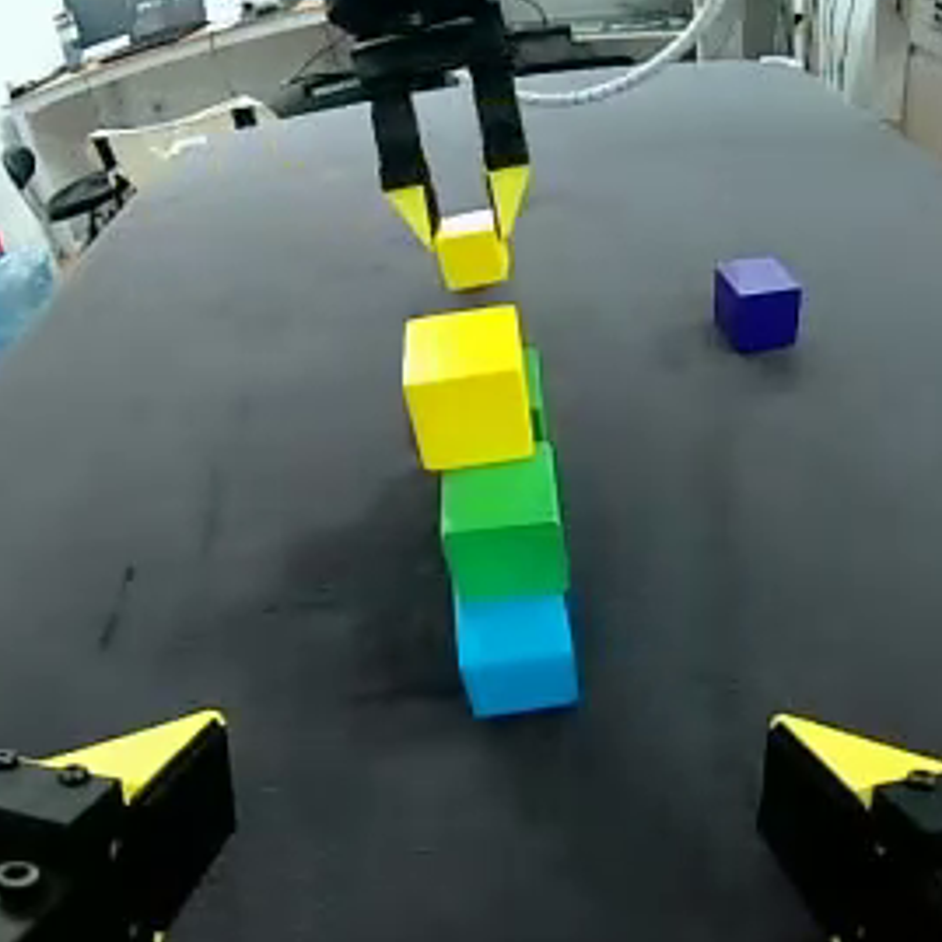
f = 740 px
Someone behind the camera is looking at the purple cube at (758, 299). Which way should they turn their head to see the green cube at (502, 537), right or left? Format: JSON
Answer: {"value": "left"}
To crop this photo so the purple cube at (758, 299) stays in but the green cube at (502, 537) is cut off, which side should I trim from, left or right? Format: JSON
Answer: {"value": "left"}
If you slide a sheet of paper down over the printed photo from its top edge, which of the yellow cube at (463, 355) or the green cube at (502, 537) gets hidden first? Format: JSON
Answer: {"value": "the yellow cube"}
In a re-render with exponential distance fog, which would show weaker contrast, the purple cube at (758, 299) or the green cube at (502, 537)? Format: JSON
Answer: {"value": "the purple cube"}
